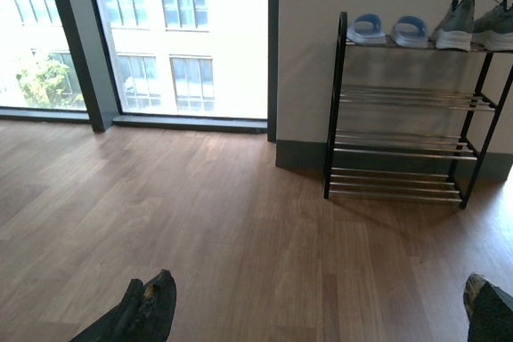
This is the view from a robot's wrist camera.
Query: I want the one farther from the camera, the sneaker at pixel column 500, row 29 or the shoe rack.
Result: the shoe rack
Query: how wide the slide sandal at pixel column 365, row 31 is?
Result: 10 centimetres
